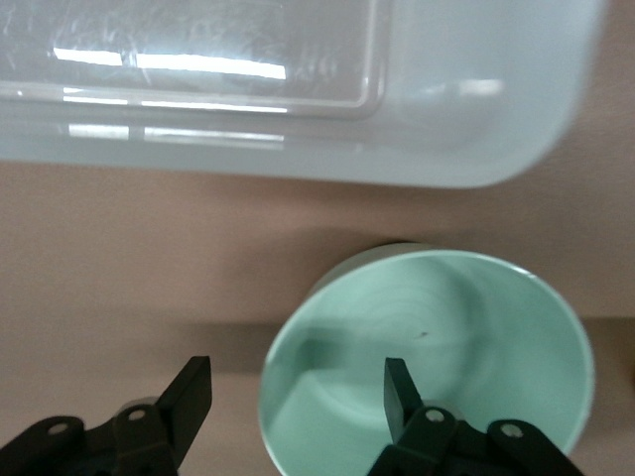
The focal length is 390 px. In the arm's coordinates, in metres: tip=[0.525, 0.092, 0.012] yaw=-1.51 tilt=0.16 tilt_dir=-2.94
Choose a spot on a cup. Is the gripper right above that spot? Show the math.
Cup: at (490, 342)
Spot straight below the gripper: (296, 385)
Error right in the image ≈ 0.089 m
Error up in the image ≈ 0.012 m
Image right, in the arm's axes = (cos(yaw), sin(yaw)) = (cos(-1.51), sin(-1.51)) = (0.061, -0.998)
Image up, in the arm's axes = (-sin(yaw), cos(yaw)) = (0.998, 0.061)
Move = error right × image right + error up × image up = 0.089 × (0.061, -0.998) + 0.012 × (0.998, 0.061) = (0.017, -0.088) m
Target = tip + move = (0.525, 0.092) + (0.017, -0.088) = (0.542, 0.004) m
Distance to move = √(0.017² + (-0.088)²) = 0.090 m
Lined up (within 0.02 m)? 0.090 ≥ 0.02, so no
